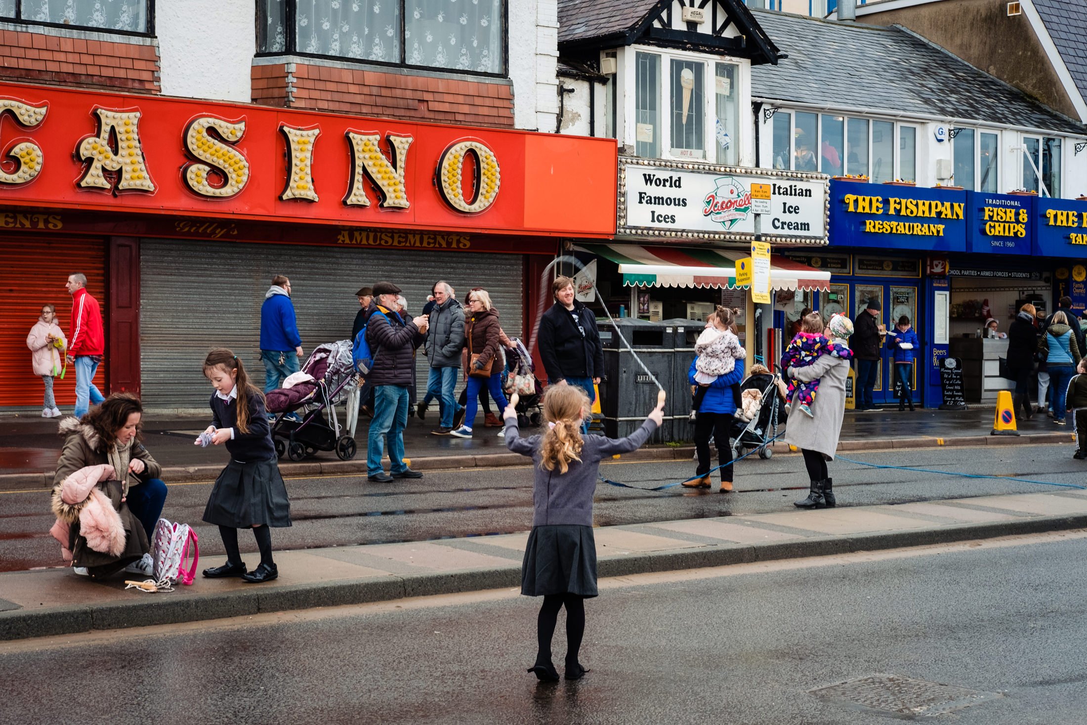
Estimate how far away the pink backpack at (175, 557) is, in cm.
760.5
